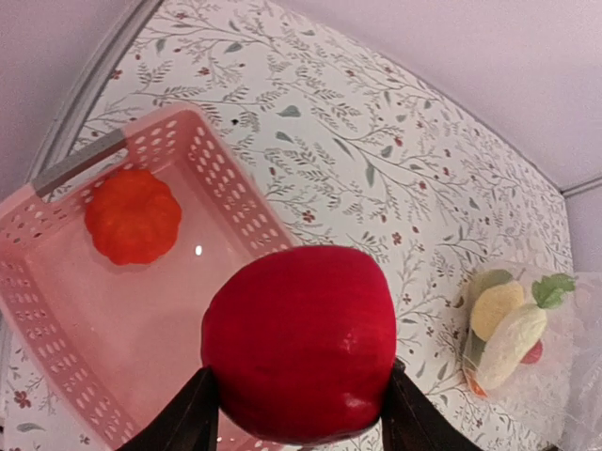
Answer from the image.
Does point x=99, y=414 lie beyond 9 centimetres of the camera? yes
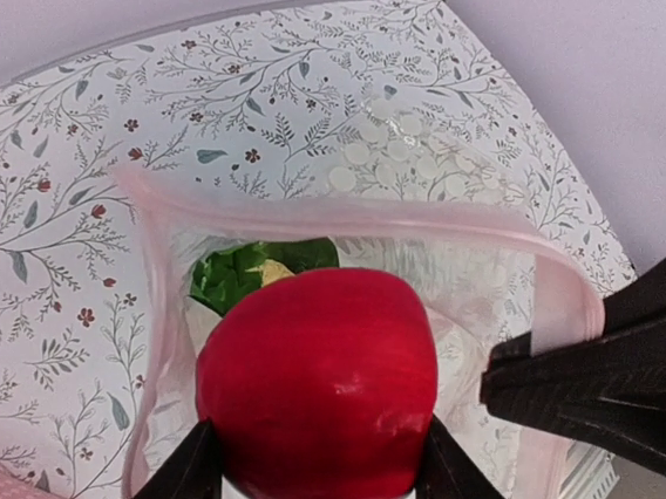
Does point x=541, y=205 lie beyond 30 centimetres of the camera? yes
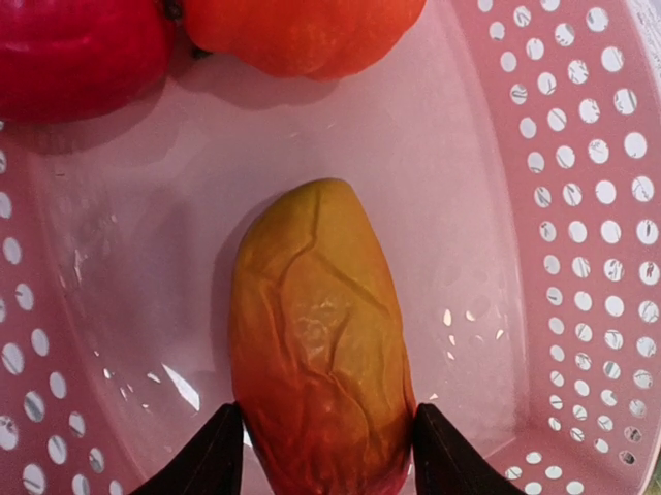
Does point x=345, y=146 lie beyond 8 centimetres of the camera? yes
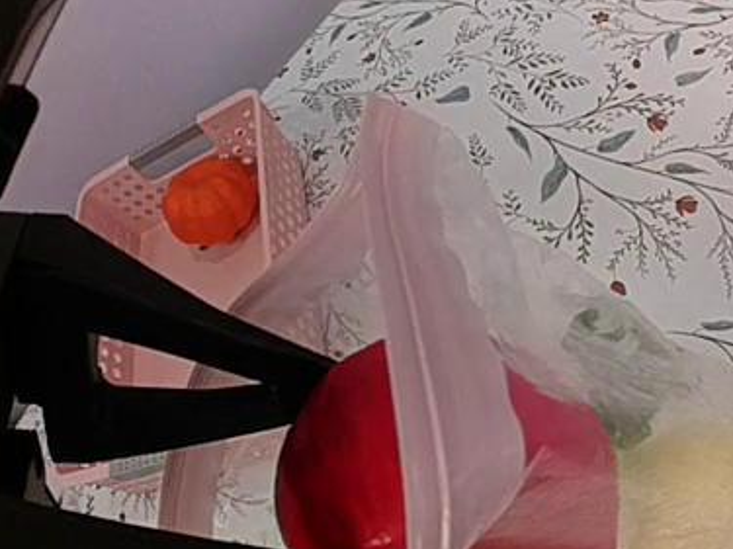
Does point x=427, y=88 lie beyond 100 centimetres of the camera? no
